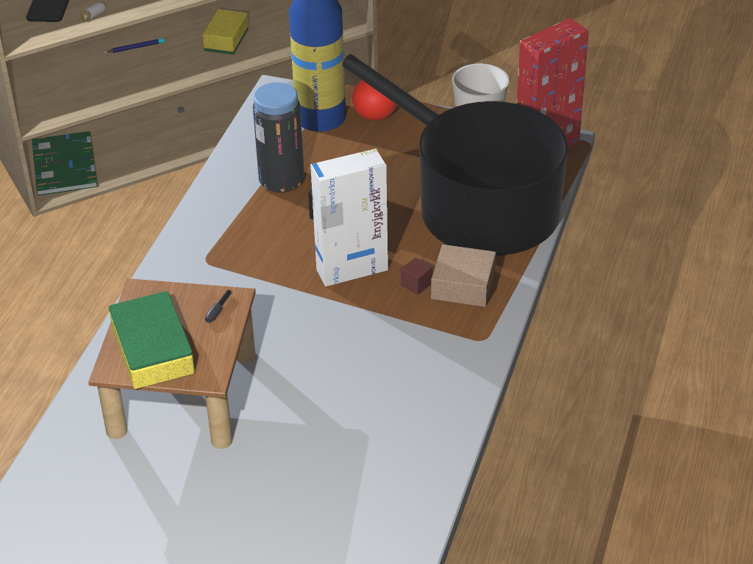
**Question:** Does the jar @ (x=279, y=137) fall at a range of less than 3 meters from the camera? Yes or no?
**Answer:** yes

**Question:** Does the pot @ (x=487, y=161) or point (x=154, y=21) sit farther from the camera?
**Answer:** point (x=154, y=21)

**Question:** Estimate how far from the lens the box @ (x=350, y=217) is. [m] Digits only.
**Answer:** 2.05

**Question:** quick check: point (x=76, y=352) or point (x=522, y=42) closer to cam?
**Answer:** point (x=522, y=42)

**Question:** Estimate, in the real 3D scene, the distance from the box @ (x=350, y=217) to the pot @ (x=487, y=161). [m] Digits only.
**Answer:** 0.32

